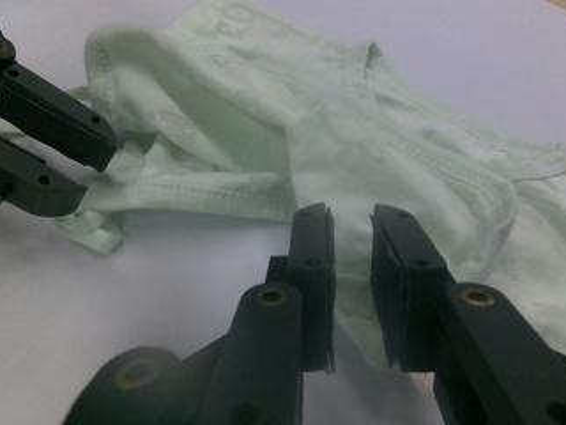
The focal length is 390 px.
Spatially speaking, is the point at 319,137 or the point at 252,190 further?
the point at 252,190

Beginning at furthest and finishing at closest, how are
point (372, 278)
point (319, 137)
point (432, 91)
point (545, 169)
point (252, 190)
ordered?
point (432, 91), point (545, 169), point (252, 190), point (319, 137), point (372, 278)

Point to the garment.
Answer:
(400,142)

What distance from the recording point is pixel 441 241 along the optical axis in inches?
4.12

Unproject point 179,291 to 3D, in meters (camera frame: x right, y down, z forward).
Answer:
(-0.036, 0.027, 0.137)

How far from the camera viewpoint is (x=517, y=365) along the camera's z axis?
0.050m

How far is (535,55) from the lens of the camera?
0.217 metres

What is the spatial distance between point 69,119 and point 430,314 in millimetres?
140

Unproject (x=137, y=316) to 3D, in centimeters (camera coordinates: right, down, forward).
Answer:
(-4.9, 3.5, 13.4)

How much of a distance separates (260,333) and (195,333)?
0.077 metres

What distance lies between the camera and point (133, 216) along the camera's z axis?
155mm

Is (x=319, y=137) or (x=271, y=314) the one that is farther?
(x=319, y=137)

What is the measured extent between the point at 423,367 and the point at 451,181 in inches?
3.57

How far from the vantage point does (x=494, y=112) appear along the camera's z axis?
0.622 feet

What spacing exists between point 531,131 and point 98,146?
0.195 metres

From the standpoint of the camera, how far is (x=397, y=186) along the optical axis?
105 millimetres

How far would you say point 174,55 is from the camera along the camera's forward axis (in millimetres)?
156

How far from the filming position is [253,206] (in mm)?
140
